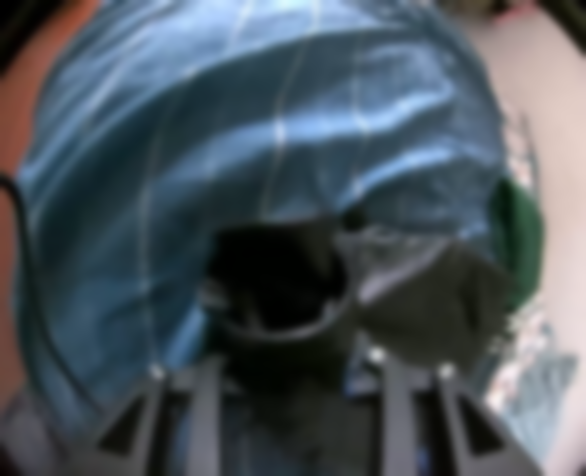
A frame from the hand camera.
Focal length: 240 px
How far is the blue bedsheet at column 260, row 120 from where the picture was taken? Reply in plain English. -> Estimated at 5.3 inches.
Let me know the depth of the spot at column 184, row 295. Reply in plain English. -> Depth: 4.7 inches.
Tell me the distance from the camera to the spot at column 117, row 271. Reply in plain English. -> Depth: 3.7 inches.
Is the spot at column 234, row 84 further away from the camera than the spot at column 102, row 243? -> Yes.
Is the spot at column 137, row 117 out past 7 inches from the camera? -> No.
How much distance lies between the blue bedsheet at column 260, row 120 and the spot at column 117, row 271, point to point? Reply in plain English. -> About 4.7 inches, straight-line.
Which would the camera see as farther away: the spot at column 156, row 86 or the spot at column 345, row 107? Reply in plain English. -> My answer is the spot at column 345, row 107.
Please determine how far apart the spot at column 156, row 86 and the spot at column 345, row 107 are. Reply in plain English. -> Around 5.7 inches, point to point.
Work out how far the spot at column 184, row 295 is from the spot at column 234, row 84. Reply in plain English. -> That's roughly 5.2 inches.
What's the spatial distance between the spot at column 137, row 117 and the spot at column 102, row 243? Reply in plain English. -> About 2.6 inches.
